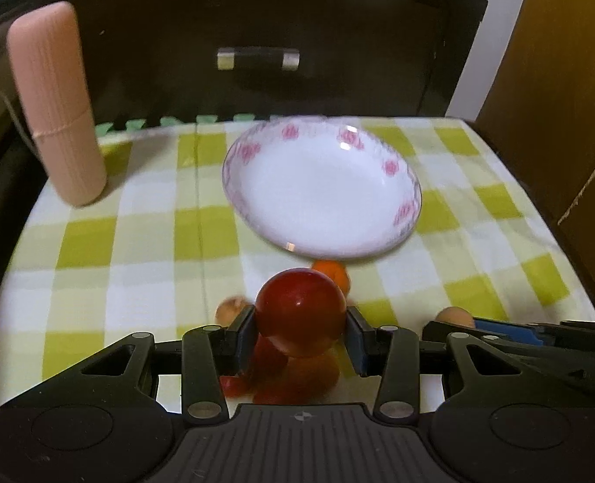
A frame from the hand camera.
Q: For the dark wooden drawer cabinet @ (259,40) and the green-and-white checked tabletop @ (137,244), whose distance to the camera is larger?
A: The dark wooden drawer cabinet.
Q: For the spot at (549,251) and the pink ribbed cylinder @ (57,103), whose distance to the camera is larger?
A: The spot at (549,251).
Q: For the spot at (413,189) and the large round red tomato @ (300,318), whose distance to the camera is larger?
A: The spot at (413,189).
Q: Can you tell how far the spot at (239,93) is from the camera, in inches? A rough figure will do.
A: 14in.
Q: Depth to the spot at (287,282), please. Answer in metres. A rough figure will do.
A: 0.13m.
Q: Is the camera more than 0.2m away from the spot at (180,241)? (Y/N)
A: Y.
